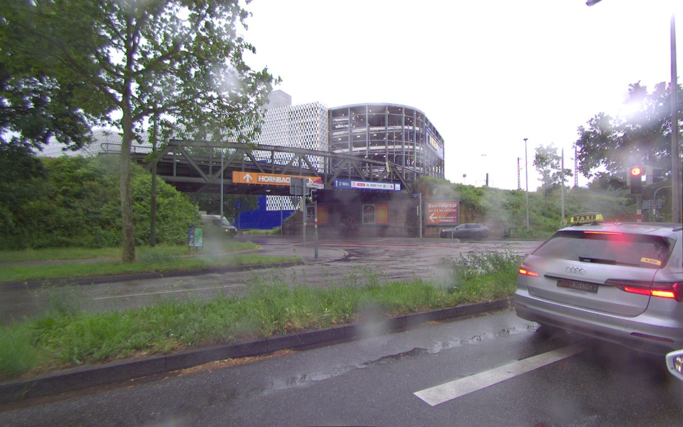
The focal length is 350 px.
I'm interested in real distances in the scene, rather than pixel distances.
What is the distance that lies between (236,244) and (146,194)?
911 cm

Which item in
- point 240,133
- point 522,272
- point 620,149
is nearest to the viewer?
point 522,272

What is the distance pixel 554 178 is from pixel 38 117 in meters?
51.7

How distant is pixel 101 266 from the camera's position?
10600 mm

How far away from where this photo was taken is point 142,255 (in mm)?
10840

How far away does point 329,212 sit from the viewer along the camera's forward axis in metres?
46.8

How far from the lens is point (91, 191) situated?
73.1 ft

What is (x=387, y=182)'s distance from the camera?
4082cm

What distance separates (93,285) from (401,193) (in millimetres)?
37613

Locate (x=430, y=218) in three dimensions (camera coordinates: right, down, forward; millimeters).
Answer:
(10075, 255, 41016)

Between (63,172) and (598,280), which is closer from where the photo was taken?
(598,280)

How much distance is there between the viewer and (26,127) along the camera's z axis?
14374 mm

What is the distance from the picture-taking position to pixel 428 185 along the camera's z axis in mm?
41396

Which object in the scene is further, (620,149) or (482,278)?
(620,149)

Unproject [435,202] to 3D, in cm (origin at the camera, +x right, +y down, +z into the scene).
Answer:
(1063, -152, 4076)

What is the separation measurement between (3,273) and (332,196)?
39786 mm

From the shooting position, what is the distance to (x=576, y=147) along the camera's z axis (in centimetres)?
5675

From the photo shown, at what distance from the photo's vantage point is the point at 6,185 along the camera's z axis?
18509 millimetres

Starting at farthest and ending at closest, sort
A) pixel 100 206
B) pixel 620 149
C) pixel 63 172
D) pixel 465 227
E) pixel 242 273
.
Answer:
pixel 620 149, pixel 465 227, pixel 63 172, pixel 100 206, pixel 242 273

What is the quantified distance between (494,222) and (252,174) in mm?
26043

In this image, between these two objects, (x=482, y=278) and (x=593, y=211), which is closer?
(x=482, y=278)

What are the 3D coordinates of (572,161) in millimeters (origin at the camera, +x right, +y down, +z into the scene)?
(39622, -9157, 60778)

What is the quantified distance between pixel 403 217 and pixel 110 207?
99.0 feet
